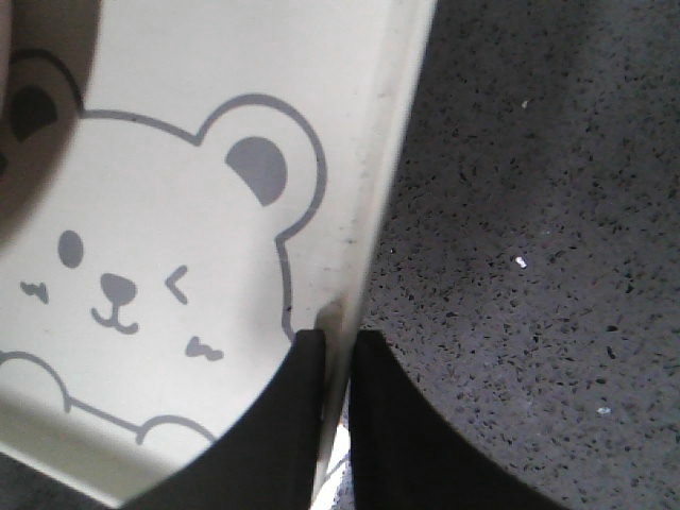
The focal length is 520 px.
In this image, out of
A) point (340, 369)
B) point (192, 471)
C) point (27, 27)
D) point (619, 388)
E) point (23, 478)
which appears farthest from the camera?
point (23, 478)

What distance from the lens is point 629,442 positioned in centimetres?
19.8

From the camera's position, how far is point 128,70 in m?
0.132

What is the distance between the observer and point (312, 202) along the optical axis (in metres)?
0.119

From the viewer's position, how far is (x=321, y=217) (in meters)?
0.119

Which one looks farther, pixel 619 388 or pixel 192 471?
pixel 619 388

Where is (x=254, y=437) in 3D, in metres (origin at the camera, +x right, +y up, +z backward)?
(-0.012, -0.028, -0.075)

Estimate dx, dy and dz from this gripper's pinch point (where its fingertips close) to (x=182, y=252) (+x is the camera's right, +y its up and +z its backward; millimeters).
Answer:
(-40, 27, -12)

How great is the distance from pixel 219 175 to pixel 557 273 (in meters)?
0.144

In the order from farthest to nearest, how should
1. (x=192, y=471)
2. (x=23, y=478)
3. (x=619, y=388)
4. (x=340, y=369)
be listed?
(x=23, y=478)
(x=619, y=388)
(x=340, y=369)
(x=192, y=471)

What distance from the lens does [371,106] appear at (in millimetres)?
116

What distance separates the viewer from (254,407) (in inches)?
3.30

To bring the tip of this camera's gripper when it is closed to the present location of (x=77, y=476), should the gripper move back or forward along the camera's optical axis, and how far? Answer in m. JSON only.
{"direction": "forward", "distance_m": 0.024}

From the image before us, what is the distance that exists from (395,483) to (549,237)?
6.65 inches

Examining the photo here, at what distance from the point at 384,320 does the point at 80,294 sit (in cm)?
12.3

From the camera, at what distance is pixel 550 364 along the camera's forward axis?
0.207m

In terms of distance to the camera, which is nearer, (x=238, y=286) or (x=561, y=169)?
(x=238, y=286)

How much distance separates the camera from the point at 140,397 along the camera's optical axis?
0.460ft

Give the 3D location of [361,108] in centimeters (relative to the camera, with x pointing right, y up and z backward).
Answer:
(0.5, 2.9, -11.6)

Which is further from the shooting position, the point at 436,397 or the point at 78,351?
the point at 436,397

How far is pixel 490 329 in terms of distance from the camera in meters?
0.215

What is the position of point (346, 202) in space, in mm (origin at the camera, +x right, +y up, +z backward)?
(1, 8, -118)

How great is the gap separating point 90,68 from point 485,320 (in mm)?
165

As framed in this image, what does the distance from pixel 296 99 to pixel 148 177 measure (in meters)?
0.045

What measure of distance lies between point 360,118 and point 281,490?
0.261 ft

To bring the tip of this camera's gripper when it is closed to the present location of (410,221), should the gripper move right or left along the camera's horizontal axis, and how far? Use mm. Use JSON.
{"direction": "right", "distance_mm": 30}

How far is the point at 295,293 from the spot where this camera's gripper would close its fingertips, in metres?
0.020
